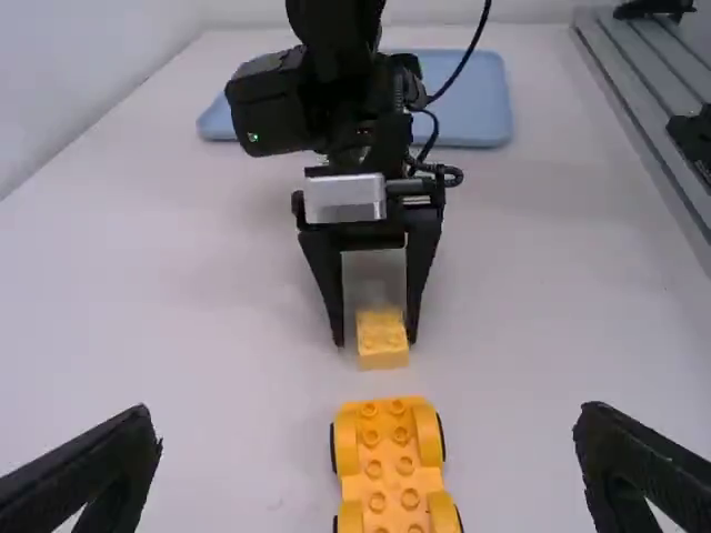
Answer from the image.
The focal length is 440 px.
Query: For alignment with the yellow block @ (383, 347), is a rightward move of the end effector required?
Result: yes
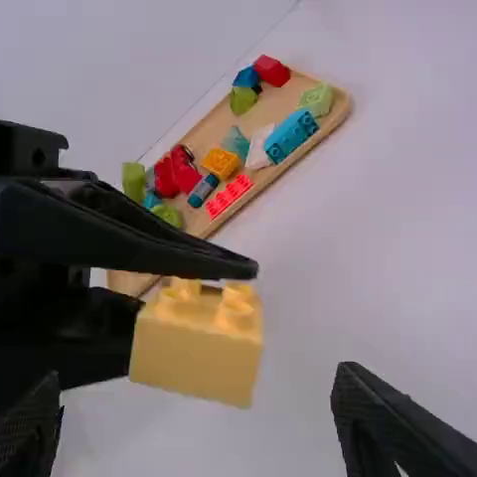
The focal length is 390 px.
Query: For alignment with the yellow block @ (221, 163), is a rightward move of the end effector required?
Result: yes
